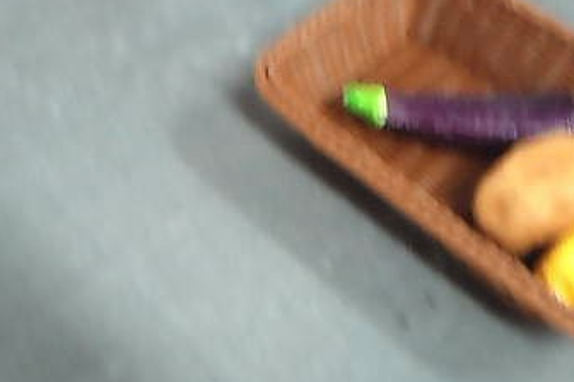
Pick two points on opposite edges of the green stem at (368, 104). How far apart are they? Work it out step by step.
Actual size ≈ 3.1 cm
Edge pixels: (344, 104), (386, 104)
Apparent size = 386 - 344 = 42 px
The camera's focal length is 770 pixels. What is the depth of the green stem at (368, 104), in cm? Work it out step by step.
Distance from the camera = focal length * actual size / apparent size = 770 * 3.1 / 42 = 56.8 cm
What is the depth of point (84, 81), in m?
0.605
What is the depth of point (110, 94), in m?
0.597
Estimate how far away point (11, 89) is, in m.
0.601
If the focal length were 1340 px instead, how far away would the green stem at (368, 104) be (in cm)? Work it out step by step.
Distance from the camera = focal length * actual size / apparent size = 1340 * 3.1 / 42 = 98.9 cm
